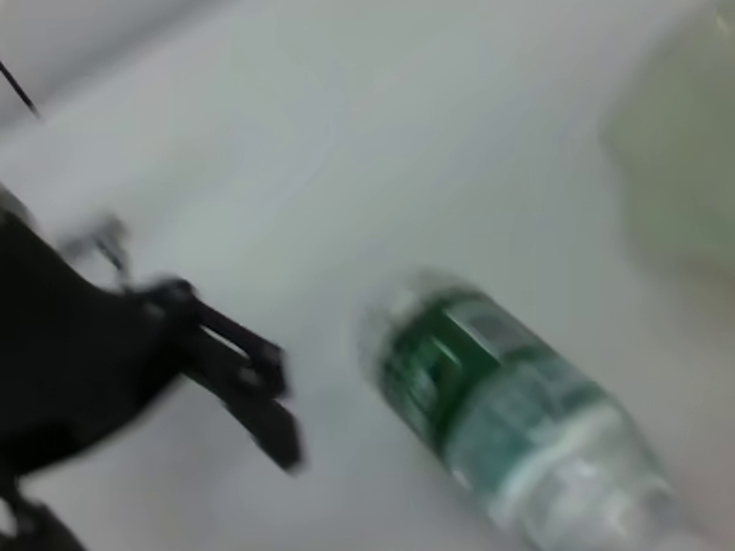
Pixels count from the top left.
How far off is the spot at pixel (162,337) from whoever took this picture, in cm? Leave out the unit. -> 35.5
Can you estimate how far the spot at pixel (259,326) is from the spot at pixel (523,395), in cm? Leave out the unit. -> 21.0
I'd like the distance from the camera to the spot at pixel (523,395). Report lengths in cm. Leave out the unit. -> 38.0
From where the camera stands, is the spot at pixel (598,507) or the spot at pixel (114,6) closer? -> spot at pixel (598,507)
